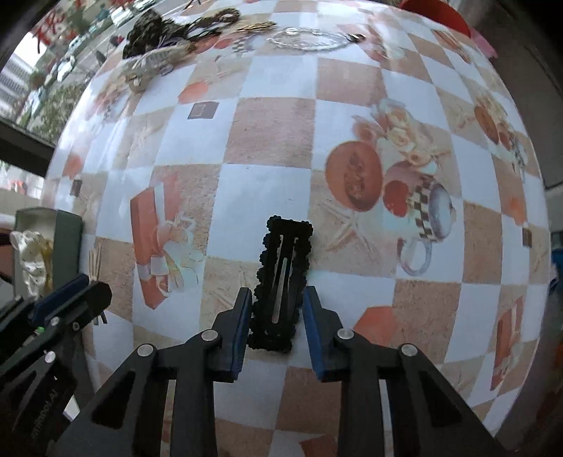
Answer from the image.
| point-to-point distance the surface at <225, 385>–the surface at <176, 353> | 8.7 cm. |
| depth reading for the black scalloped snap clip | 12.5 cm. |
